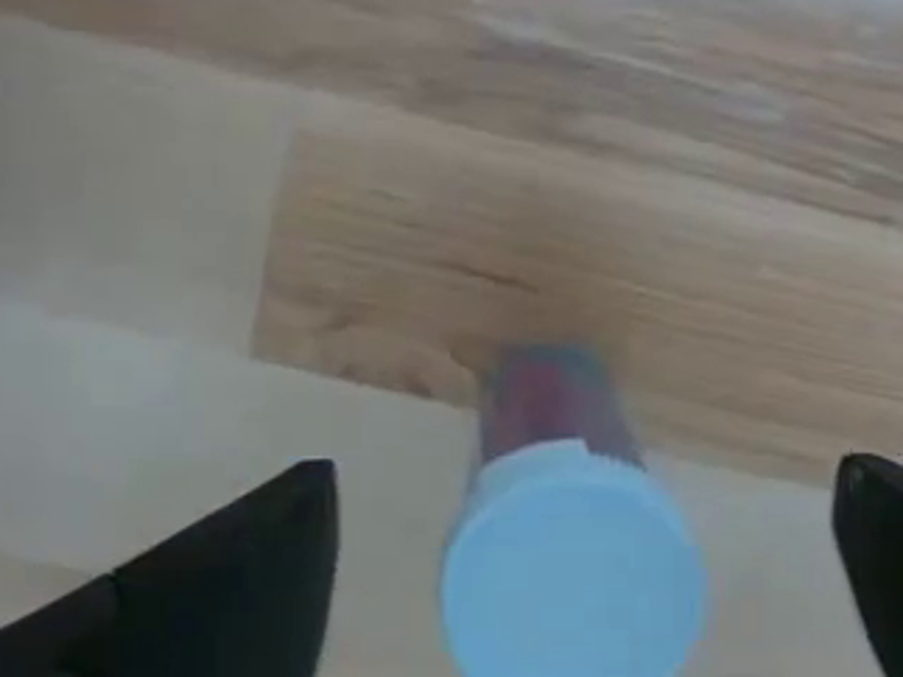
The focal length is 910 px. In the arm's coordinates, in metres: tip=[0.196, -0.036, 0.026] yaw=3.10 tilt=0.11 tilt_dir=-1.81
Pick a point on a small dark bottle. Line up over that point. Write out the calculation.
Small dark bottle: pixel (566, 530)
Spot straight below the gripper: (587, 500)
Gap right in the image ≈ -0.004 m
Gap up in the image ≈ 0.008 m, after correcting for the viewing angle (in raw pixels, the point is below the landing spot)
Image right, in the arm's axes = (cos(yaw), sin(yaw)) = (cos(3.10), sin(3.10)) = (-0.999, 0.042)
Image up, in the arm's axes = (-sin(yaw), cos(yaw)) = (-0.042, -0.999)
Move = gap right × image right + gap up × image up = -0.004 × (-0.999, 0.042) + 0.008 × (-0.042, -0.999) = (0.004, -0.008) m
Target = tip + move = (0.196, -0.036) + (0.004, -0.008) = (0.200, -0.044) m
Distance to move = √(0.004² + (-0.008)²) = 0.009 m
Lined up before the move (within 0.02 m)? 0.009 < 0.02, so yes
